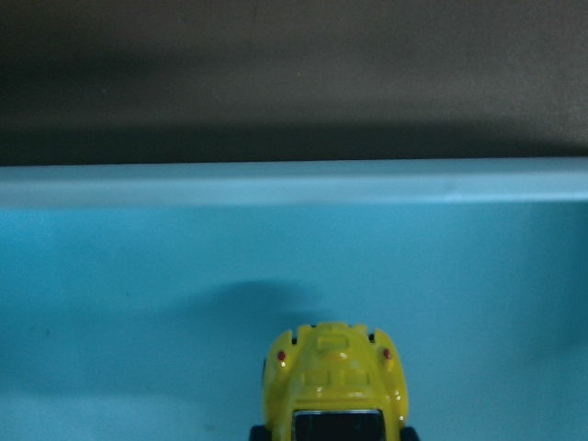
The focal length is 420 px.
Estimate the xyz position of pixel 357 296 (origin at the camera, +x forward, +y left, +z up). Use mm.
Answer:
(175, -26, -32)

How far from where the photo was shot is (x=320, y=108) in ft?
0.515

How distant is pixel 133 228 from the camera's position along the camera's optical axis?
0.540ft

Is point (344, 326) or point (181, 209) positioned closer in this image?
point (344, 326)

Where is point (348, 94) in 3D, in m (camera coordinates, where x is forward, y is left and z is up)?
(0.156, -0.020, 0.046)

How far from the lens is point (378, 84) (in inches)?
6.12

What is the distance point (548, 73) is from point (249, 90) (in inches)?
4.34

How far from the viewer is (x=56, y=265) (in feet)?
0.553

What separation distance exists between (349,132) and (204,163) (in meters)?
0.056

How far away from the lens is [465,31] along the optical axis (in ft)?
0.499

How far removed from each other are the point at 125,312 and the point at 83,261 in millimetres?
27

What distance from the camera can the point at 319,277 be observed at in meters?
0.172

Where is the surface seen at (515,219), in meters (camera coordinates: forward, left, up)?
(0.167, -0.087, 0.000)

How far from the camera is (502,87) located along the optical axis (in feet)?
0.514

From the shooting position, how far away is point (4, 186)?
15.7 centimetres

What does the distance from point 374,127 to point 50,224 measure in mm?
129

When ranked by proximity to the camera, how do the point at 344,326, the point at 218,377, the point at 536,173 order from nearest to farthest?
1. the point at 344,326
2. the point at 536,173
3. the point at 218,377

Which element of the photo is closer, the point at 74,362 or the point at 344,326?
the point at 344,326

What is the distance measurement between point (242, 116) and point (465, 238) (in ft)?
0.326

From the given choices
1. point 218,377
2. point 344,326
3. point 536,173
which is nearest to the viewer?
point 344,326

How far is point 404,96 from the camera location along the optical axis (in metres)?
0.157

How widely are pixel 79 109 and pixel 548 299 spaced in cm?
20.0

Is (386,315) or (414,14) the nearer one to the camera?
(414,14)
